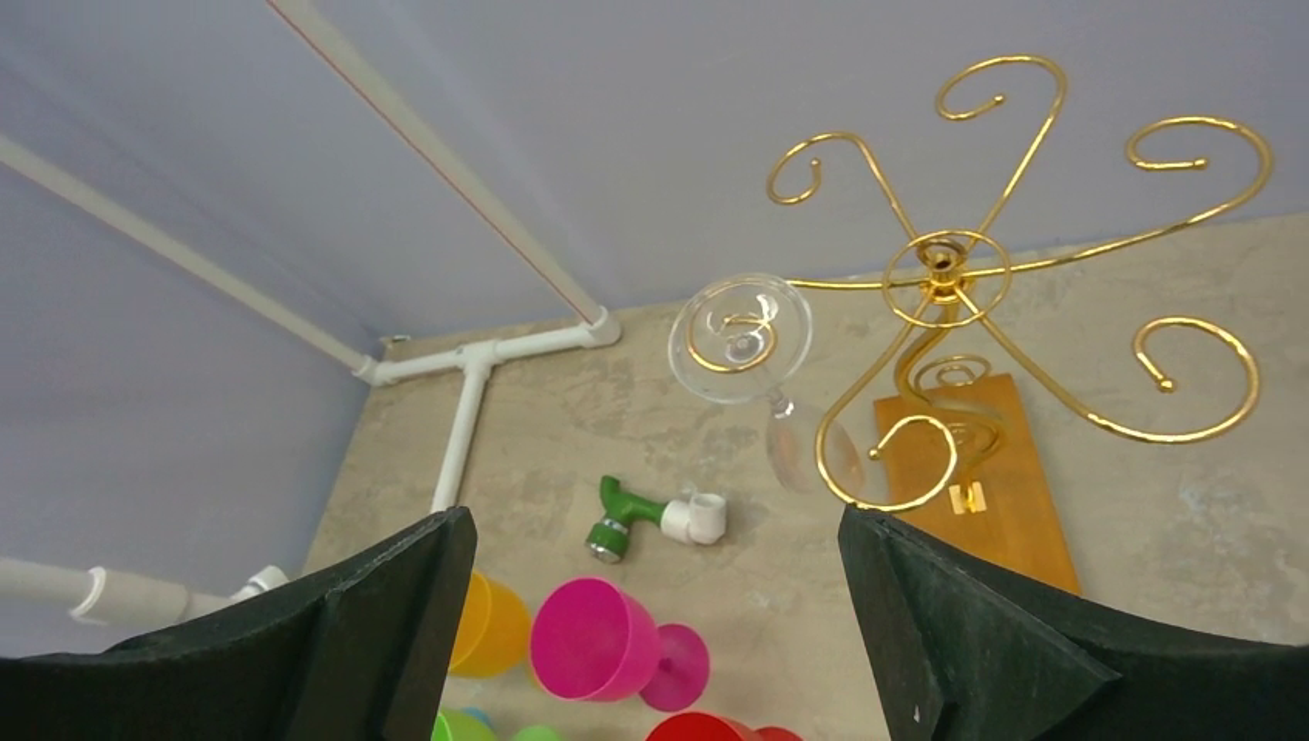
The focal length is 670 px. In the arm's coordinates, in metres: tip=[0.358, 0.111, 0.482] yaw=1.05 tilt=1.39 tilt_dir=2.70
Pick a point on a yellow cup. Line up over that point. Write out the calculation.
Yellow cup: pixel (493, 633)
Going straight down, the gripper lands at: (922, 711)
Gap right in the picture ~ -0.293 m
Gap up in the picture ~ 0.055 m
Picture right, in the arm's axes = (cos(yaw), sin(yaw)) = (cos(1.05), sin(1.05)) = (0.498, 0.867)
Picture up, in the arm's axes = (-sin(yaw), cos(yaw)) = (-0.867, 0.498)
Move = gap right * picture right + gap up * picture up = -0.293 * (0.498, 0.867) + 0.055 * (-0.867, 0.498) = (-0.194, -0.227) m
New position = tip + move = (0.358, 0.111) + (-0.194, -0.227) = (0.164, -0.116) m
Distance to move = sqrt((-0.194)**2 + (-0.227)**2) = 0.299 m
Lined up before the move (within 0.02 m)? 0.299 >= 0.02, so no
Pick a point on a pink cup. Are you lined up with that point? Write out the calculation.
Pink cup: pixel (588, 644)
Going straight down, the gripper lands at: (922, 711)
Gap right in the picture ~ -0.233 m
Gap up in the picture ~ 0.051 m
Picture right, in the arm's axes = (cos(yaw), sin(yaw)) = (cos(1.05), sin(1.05)) = (0.498, 0.867)
Picture up, in the arm's axes = (-sin(yaw), cos(yaw)) = (-0.867, 0.498)
Move = gap right * picture right + gap up * picture up = -0.233 * (0.498, 0.867) + 0.051 * (-0.867, 0.498) = (-0.160, -0.177) m
New position = tip + move = (0.358, 0.111) + (-0.160, -0.177) = (0.198, -0.066) m
Distance to move = sqrt((-0.160)**2 + (-0.177)**2) = 0.239 m
Lined up (within 0.02 m)? 0.239 >= 0.02, so no
